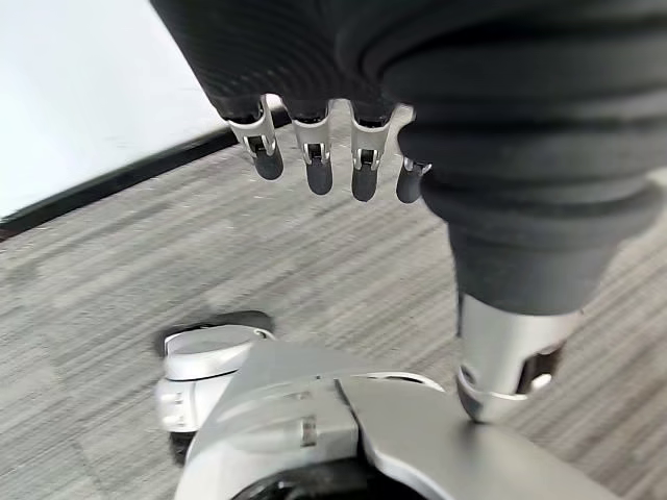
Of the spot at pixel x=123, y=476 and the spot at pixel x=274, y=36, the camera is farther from the spot at pixel x=123, y=476.
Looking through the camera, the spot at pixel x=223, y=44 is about 6.4 cm away.
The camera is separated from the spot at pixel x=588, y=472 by 68.3 cm.
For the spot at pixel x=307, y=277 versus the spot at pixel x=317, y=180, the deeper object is the spot at pixel x=307, y=277.
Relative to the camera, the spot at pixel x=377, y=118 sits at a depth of 12.8 cm.
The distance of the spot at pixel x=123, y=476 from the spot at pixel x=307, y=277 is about 43.3 cm.
